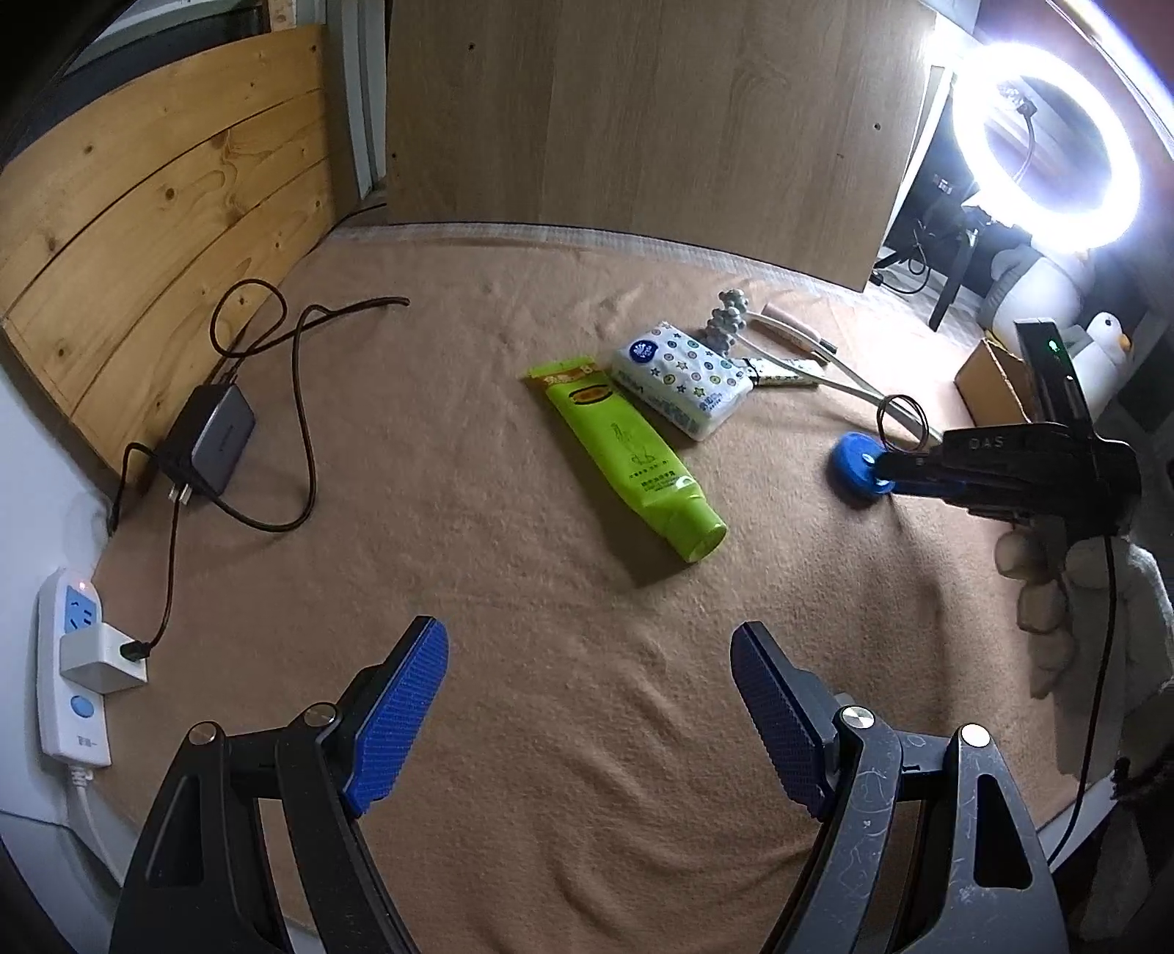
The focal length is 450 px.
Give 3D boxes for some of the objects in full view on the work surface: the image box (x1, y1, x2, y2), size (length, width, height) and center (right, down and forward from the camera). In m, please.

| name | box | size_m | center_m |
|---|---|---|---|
| green squeeze tube | [526, 357, 727, 563] | [0.156, 0.040, 0.026] | [0.021, -0.019, 0.251] |
| white tissue pack | [610, 323, 753, 440] | [0.075, 0.055, 0.029] | [0.059, -0.058, 0.279] |

